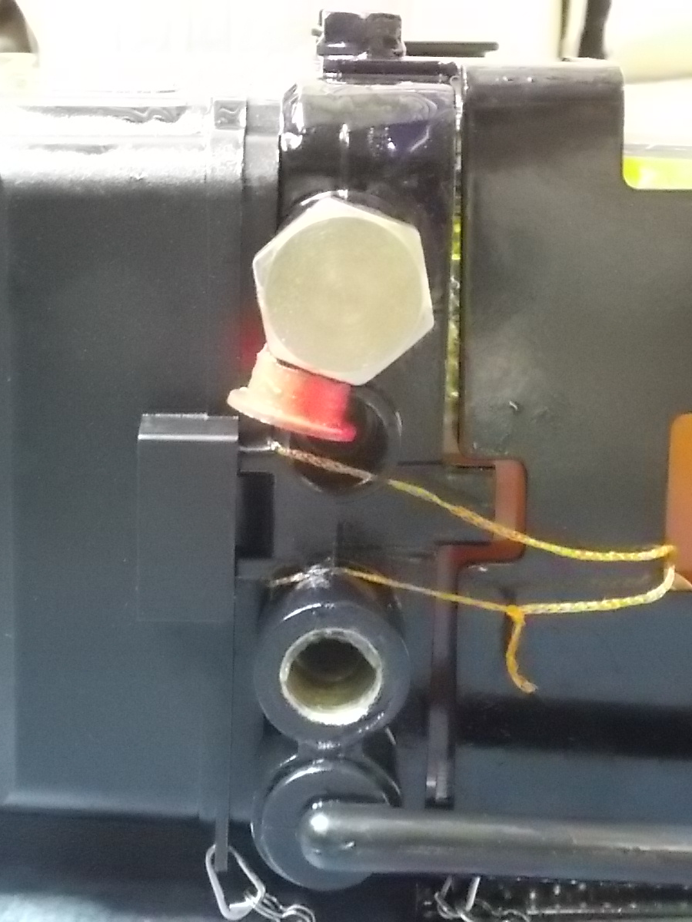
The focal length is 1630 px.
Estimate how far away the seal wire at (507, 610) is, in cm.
36.0
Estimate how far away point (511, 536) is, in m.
0.344
